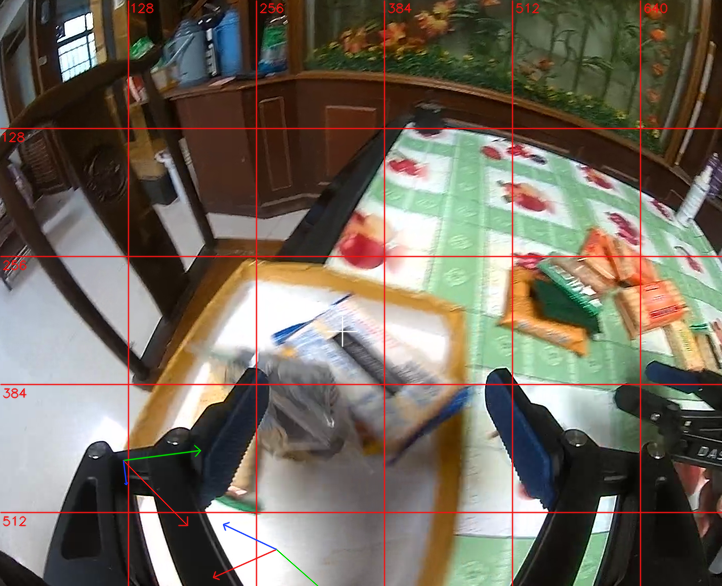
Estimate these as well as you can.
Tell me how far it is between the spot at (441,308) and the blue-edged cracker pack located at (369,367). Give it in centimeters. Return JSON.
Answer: {"estimate_cm": 7.7}
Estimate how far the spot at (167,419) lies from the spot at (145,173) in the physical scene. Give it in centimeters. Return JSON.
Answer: {"estimate_cm": 203.8}
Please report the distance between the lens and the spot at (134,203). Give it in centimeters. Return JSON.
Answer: {"estimate_cm": 43.5}
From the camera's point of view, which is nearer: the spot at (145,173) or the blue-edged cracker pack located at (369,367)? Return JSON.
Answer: {"estimate": "blue-edged cracker pack located at (369,367)"}
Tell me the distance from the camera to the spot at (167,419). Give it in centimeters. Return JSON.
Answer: {"estimate_cm": 17.1}
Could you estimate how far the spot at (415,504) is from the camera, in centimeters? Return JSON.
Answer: {"estimate_cm": 16.5}
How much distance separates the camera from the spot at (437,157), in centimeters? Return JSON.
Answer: {"estimate_cm": 48.9}
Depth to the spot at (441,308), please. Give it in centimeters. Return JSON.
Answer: {"estimate_cm": 22.8}
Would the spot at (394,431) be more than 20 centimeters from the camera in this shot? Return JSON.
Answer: {"estimate": false}
